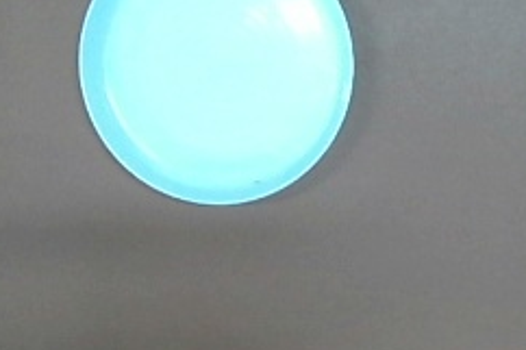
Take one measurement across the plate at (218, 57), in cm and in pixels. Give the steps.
Physical size: about 18.2 cm
Opposite edges: (81, 63), (353, 63)
Size in pixels = 353 - 81 = 272 px
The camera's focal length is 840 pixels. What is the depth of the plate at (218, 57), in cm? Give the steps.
Distance from the camera = focal length * physical size / size in pixels = 840 * 18.2 / 272 = 56.2 cm
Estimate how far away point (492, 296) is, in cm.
61.0
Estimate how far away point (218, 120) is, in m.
0.581
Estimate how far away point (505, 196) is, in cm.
59.3
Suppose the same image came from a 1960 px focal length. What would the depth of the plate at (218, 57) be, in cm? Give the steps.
Distance from the camera = focal length * physical size / size in pixels = 1960 * 18.2 / 272 = 131.1 cm
